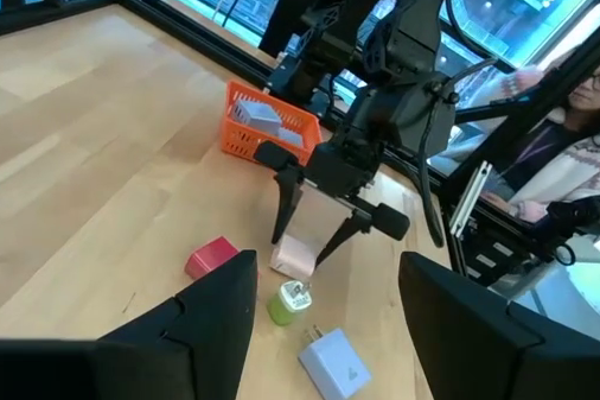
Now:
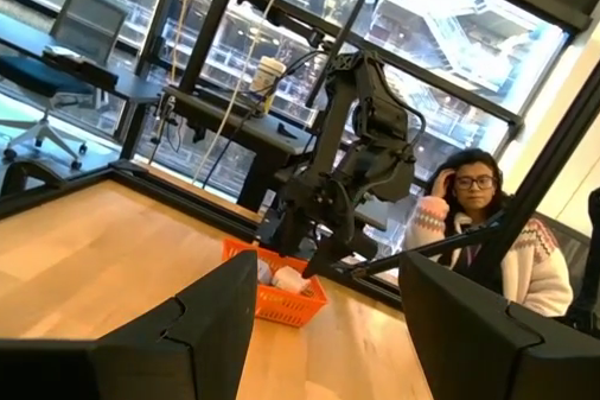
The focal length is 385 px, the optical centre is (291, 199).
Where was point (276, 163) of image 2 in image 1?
[305, 2]
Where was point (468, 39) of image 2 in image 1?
out of view
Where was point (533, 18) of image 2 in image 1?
out of view
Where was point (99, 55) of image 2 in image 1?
out of view
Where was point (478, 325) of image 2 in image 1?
on the gripper
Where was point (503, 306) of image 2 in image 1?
on the gripper
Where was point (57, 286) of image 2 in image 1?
[58, 109]
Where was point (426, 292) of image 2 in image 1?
on the gripper
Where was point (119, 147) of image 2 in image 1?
out of view
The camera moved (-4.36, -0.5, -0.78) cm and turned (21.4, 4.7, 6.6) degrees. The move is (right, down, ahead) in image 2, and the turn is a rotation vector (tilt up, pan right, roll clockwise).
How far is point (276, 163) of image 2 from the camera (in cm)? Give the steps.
In image 1: (305, 2)
Lens distortion: small
Corrected for the turn = (305, 2) rotated by (-21.4, -4.7, -6.6) degrees = (261, 162)
Shift in x = 261 - 276 = -15 px
Pixels from centre = 261 - 291 = -30 px
Depth = (focal length * move right - pixels from centre * move ahead) / shift = (385 * (-4.36) - (-30) * (-0.78)) / (-15) = (-1678.6 - 23.4) / (-15) = -1702 / (-15) = 113.5 cm
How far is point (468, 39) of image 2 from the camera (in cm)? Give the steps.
In image 1: out of view, so can't triangulate
Depth by eye: about 318.0 cm
